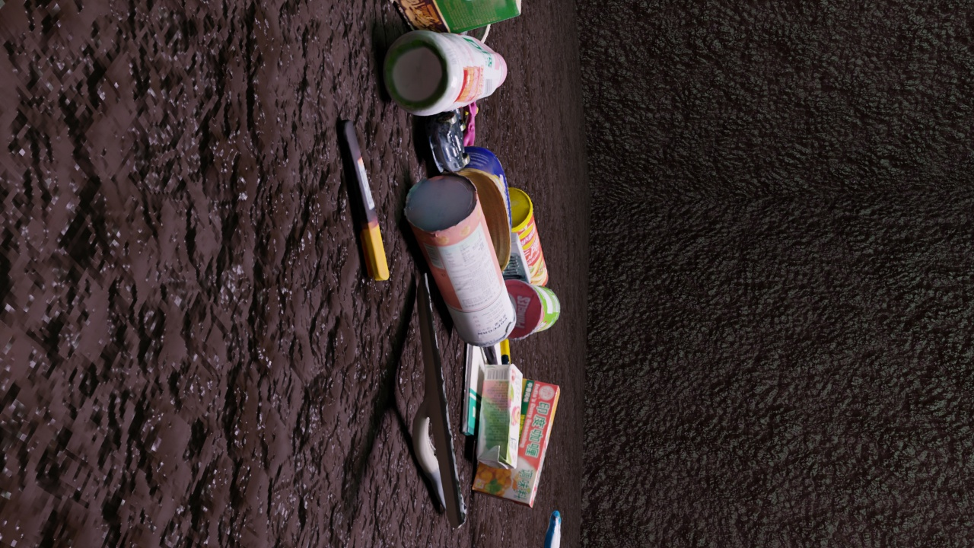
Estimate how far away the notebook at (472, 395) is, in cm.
93.4
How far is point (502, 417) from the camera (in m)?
0.85
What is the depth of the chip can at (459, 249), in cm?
70.6
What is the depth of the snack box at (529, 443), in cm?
90.0
